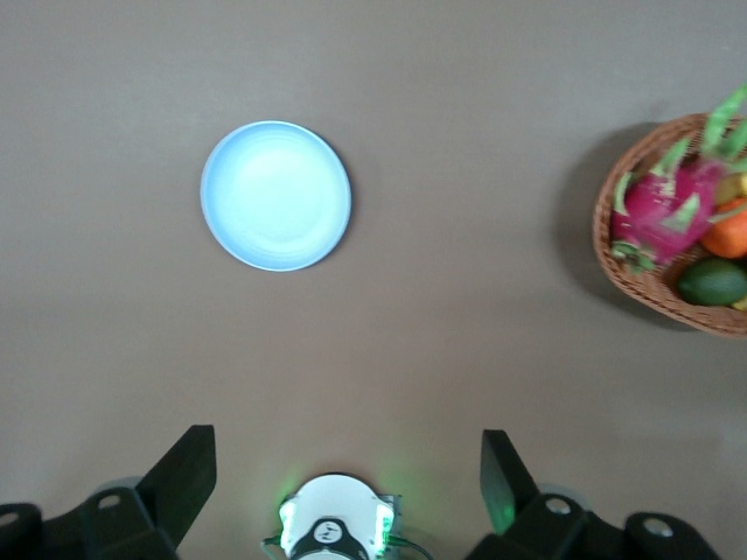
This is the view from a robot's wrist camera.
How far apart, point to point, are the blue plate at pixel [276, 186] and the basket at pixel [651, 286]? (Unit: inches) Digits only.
20.8
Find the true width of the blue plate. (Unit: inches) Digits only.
7.9
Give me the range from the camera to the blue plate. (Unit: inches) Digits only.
24.3
